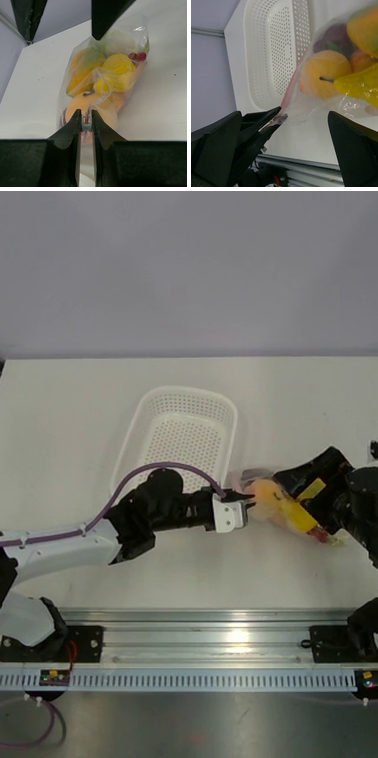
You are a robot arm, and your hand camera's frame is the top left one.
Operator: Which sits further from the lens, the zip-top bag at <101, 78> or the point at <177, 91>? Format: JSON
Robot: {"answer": "point at <177, 91>"}
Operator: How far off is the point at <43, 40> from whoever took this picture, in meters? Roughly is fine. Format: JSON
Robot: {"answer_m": 0.67}
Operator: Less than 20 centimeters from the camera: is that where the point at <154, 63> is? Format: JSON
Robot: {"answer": false}
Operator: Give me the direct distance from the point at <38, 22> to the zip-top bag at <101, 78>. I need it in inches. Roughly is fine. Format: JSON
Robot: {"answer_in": 6}
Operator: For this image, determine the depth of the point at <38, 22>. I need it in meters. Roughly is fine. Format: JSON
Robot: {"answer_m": 0.09}
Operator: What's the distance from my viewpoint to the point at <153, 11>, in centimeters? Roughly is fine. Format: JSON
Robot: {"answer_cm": 42}
